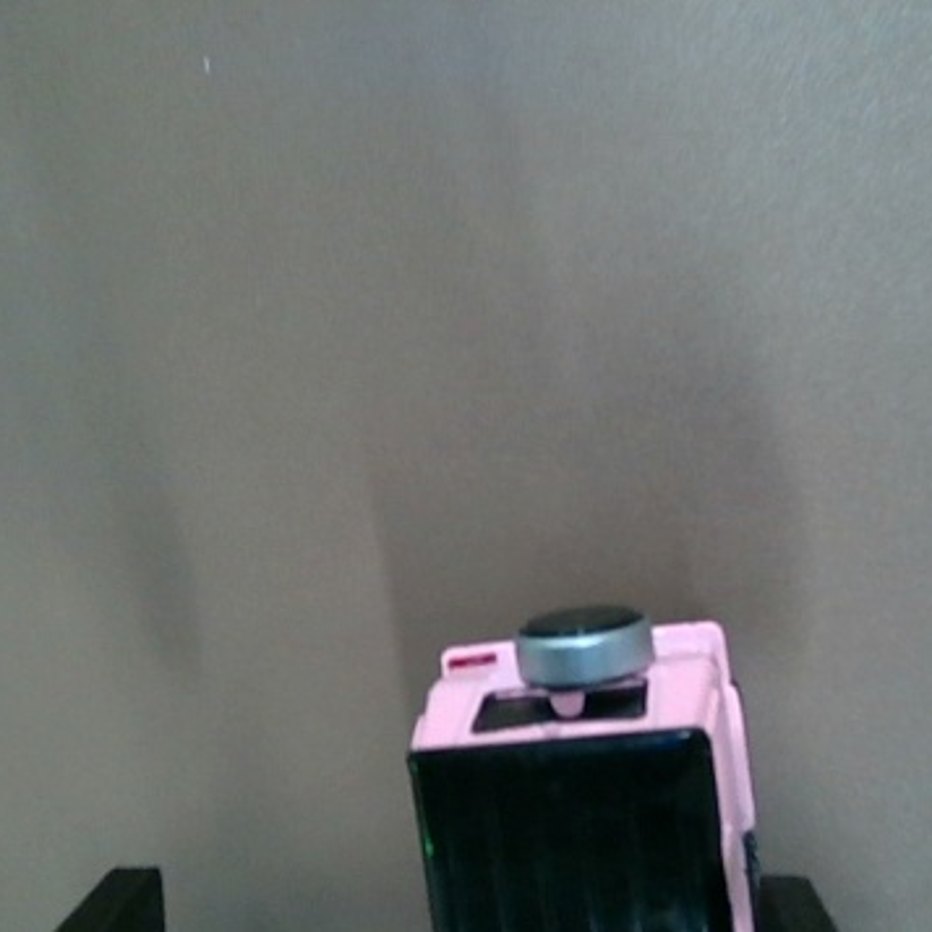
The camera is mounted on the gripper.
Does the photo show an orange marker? no
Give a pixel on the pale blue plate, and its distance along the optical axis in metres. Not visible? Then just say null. null
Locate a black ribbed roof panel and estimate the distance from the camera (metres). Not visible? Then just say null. (596, 907), 0.136 meters
